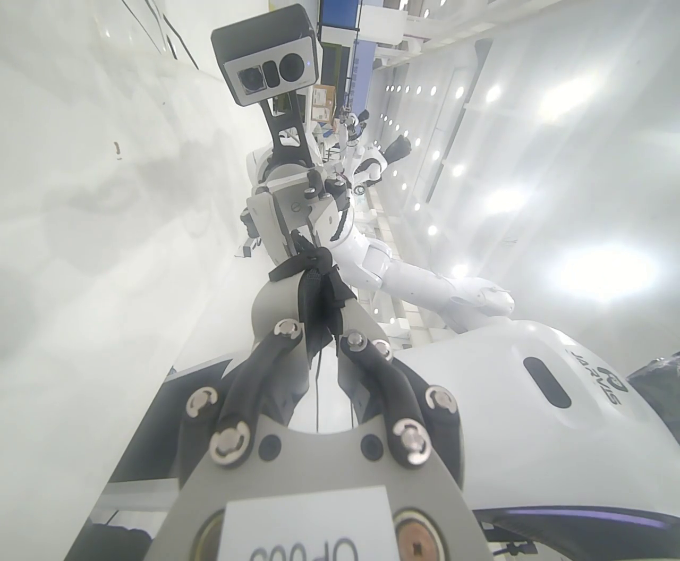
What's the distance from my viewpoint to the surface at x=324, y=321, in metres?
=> I'd estimate 0.127 m.
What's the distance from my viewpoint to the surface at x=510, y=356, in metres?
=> I'd estimate 0.357 m.
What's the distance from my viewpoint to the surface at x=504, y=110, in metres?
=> I'd estimate 4.268 m.
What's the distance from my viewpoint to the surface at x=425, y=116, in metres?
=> I'd estimate 5.828 m.
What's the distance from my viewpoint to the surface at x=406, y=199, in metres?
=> I'd estimate 6.389 m.
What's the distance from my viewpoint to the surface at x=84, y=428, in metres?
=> I'd estimate 0.174 m.
